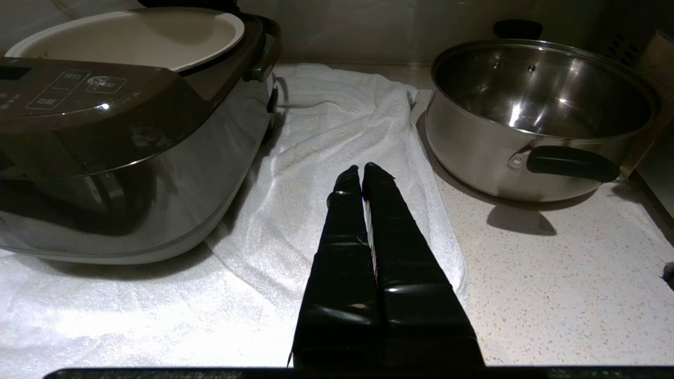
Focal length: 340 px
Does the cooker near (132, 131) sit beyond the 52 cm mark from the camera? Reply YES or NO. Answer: NO
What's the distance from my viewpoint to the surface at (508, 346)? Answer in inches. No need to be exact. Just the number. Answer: 12
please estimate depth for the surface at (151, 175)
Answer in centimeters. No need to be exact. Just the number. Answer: 26
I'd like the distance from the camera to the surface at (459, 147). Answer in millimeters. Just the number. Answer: 401
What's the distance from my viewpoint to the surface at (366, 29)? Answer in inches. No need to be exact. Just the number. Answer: 23
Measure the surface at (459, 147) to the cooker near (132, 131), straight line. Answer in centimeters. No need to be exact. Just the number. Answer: 33
